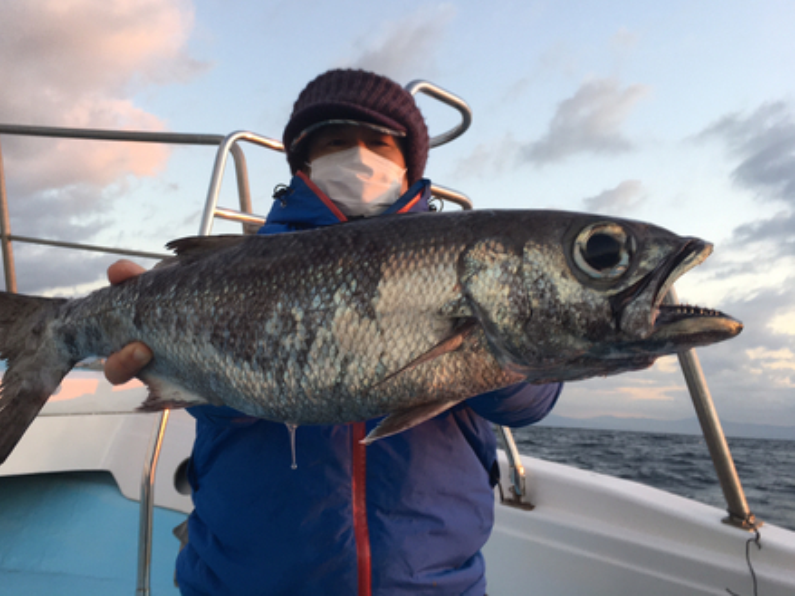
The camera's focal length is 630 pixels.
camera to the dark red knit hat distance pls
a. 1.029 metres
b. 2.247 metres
a

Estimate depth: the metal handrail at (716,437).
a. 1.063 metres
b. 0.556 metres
a

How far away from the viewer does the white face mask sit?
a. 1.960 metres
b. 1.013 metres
b

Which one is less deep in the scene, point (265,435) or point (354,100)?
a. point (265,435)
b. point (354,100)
a

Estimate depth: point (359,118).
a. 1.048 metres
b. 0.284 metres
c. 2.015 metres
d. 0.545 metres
a

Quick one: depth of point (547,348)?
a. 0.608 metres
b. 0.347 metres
a

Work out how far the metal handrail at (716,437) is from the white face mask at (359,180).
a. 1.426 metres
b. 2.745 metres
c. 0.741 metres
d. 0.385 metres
c

